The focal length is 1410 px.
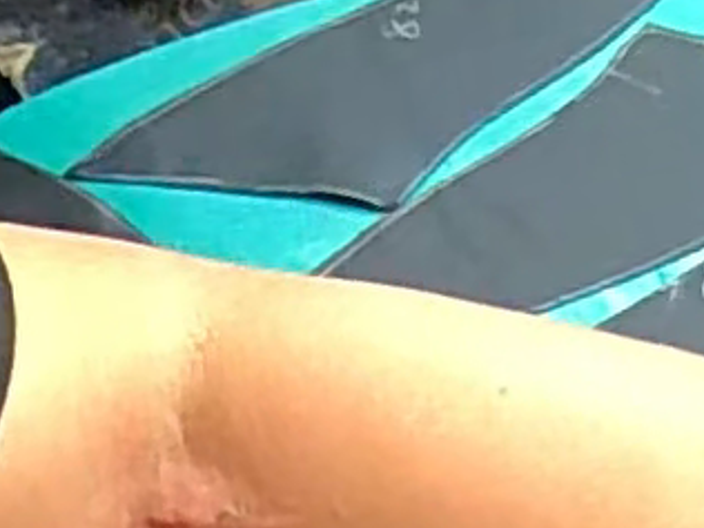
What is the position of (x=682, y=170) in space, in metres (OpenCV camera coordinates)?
(0.098, -0.028, 0.412)

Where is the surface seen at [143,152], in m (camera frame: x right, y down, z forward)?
(-0.064, -0.034, 0.447)

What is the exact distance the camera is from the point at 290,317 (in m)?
0.28

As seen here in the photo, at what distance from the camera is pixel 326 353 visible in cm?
26.9

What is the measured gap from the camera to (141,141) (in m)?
0.45

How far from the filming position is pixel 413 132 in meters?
0.44

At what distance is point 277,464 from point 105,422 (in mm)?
32

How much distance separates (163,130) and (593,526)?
9.38 inches

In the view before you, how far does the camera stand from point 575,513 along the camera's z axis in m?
0.25

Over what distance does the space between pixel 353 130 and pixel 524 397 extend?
194mm

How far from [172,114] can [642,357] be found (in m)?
0.22

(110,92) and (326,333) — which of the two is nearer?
(326,333)

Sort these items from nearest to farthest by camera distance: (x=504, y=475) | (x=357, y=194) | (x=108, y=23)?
(x=504, y=475)
(x=357, y=194)
(x=108, y=23)

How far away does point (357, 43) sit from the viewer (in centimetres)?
45.8

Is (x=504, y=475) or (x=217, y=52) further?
(x=217, y=52)

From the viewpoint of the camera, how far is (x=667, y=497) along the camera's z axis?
250 mm

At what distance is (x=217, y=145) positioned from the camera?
444mm

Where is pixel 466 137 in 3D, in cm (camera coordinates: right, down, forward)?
(3.5, -3.9, 43.1)

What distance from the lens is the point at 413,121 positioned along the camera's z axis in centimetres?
44.1

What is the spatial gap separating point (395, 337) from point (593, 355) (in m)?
0.04

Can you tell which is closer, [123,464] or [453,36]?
[123,464]

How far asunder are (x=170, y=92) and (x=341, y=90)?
0.05m

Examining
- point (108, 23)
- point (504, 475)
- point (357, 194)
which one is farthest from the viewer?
point (108, 23)
